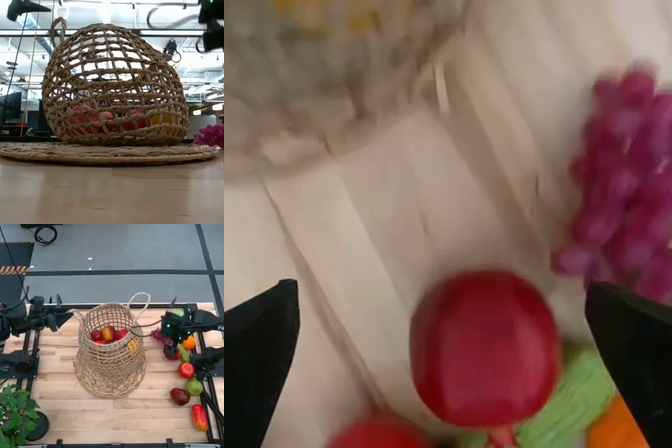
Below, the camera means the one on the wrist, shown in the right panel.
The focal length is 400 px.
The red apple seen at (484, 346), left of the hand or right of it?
The answer is right.
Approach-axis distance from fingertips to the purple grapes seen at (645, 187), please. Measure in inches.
Roughly 3.5 inches.
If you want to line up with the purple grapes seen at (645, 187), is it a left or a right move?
Should be right.
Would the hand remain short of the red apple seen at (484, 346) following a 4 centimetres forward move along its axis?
Yes
